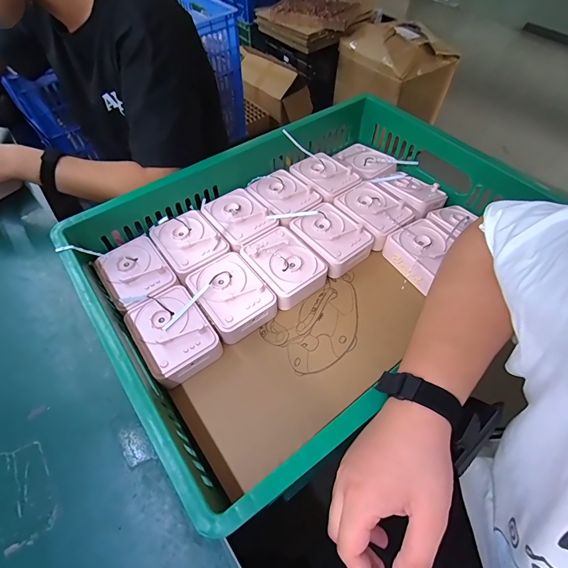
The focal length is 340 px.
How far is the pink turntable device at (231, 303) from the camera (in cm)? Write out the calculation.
Edges: (211, 262), (256, 329)
Actual size ≈ 12.6 cm
Size in pixels = sqrt((256 - 211)^2 + (329 - 262)^2) = 81 px
Depth = focal length * actual size / size in pixels = 340 * 12.6 / 81 = 52.9 cm
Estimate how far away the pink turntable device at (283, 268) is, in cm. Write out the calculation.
Edges: (263, 234), (308, 296)
Actual size ≈ 12.6 cm
Size in pixels = sqrt((308 - 263)^2 + (296 - 234)^2) = 77 px
Depth = focal length * actual size / size in pixels = 340 * 12.6 / 77 = 55.6 cm
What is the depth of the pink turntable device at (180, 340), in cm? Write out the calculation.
Edges: (152, 298), (195, 374)
Actual size ≈ 12.7 cm
Size in pixels = sqrt((195 - 152)^2 + (374 - 298)^2) = 87 px
Depth = focal length * actual size / size in pixels = 340 * 12.7 / 87 = 49.6 cm
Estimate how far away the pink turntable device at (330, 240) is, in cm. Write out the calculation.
Edges: (292, 219), (340, 277)
Actual size ≈ 13.2 cm
Size in pixels = sqrt((340 - 292)^2 + (277 - 219)^2) = 75 px
Depth = focal length * actual size / size in pixels = 340 * 13.2 / 75 = 59.8 cm
